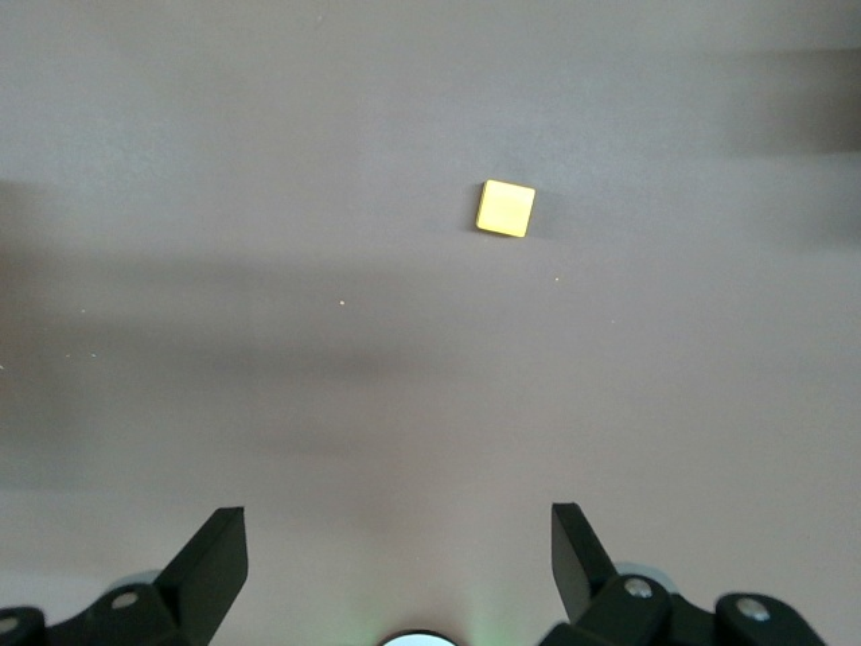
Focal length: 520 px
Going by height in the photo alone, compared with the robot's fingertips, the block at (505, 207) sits higher.
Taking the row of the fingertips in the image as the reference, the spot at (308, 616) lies below it.
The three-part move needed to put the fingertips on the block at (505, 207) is 8.7 cm right, 13.6 cm up and 38.6 cm forward.
